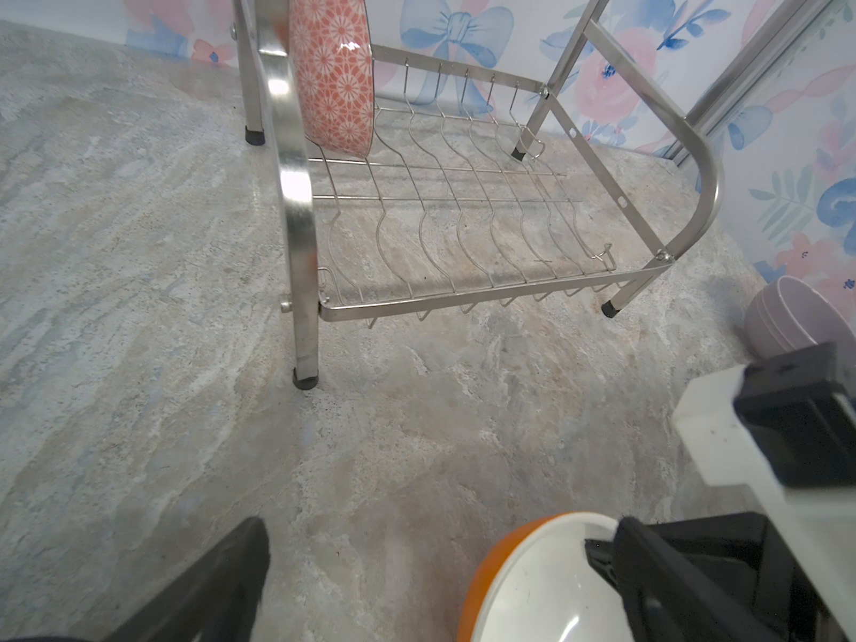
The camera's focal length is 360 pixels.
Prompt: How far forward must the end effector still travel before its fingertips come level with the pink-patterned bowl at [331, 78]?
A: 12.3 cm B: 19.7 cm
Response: B

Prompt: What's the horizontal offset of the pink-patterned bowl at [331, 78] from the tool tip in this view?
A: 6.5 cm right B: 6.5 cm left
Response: B

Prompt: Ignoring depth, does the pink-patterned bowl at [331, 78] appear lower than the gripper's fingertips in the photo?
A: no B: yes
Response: A

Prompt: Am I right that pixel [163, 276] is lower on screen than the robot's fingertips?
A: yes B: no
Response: B

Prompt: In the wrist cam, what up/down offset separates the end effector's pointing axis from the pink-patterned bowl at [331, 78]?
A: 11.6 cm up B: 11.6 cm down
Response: A

